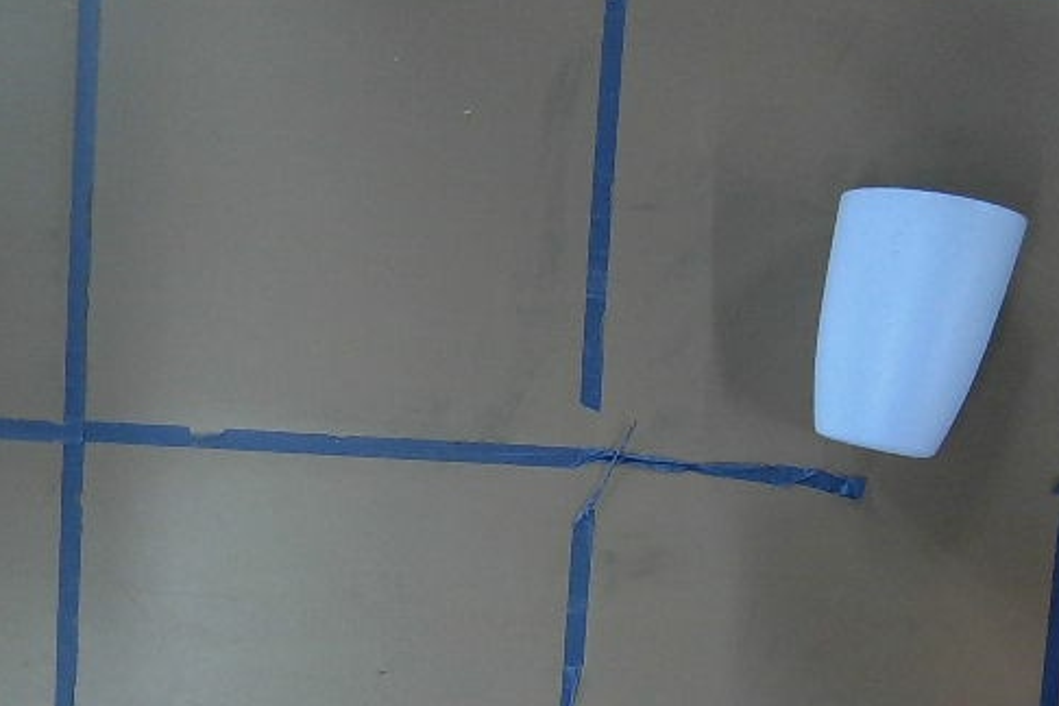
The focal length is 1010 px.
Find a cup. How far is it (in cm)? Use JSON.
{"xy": [920, 266], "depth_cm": 41.6}
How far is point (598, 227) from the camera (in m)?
0.481
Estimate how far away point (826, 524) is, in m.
0.494
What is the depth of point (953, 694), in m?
0.501
